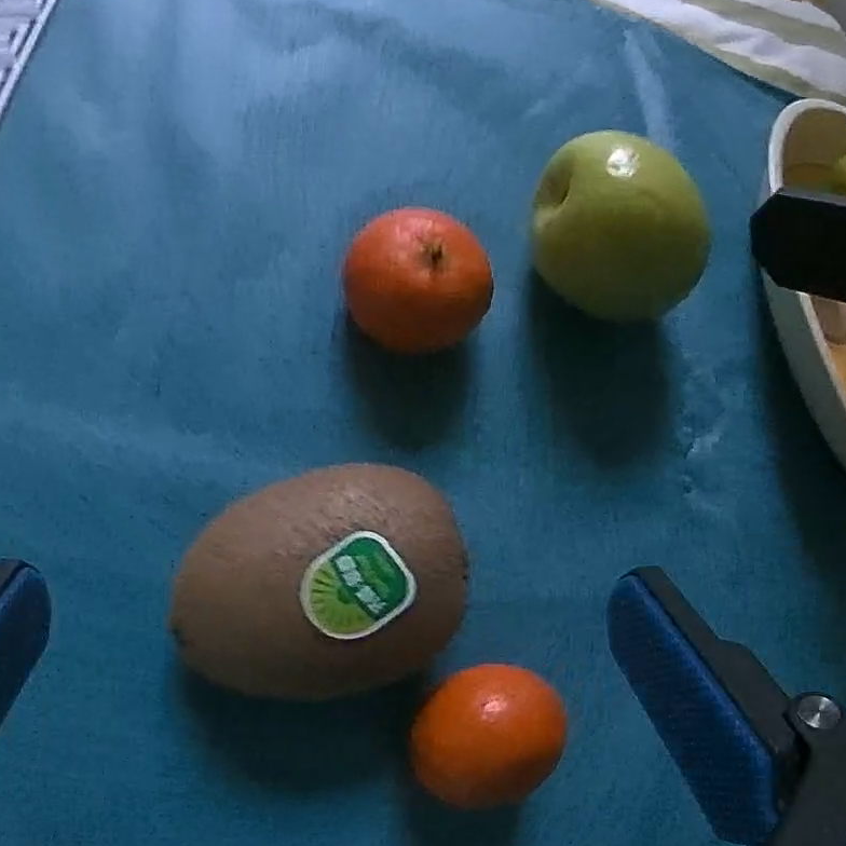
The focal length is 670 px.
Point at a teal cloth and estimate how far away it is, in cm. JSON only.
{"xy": [227, 172], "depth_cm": 18.7}
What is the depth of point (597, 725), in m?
0.152
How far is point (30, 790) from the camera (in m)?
0.125
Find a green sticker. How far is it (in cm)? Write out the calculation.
Location: (321, 581)
Edge pixels: (308, 620), (400, 556)
Apparent size = sqrt((400 - 308)^2 + (620 - 556)^2) = 112 px
True size: about 2.1 cm
Depth = focal length * true size / apparent size = 670 * 2.1 / 112 = 12.6 cm
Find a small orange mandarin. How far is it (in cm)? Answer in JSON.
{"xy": [487, 747], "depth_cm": 12.0}
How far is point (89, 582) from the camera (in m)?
0.145
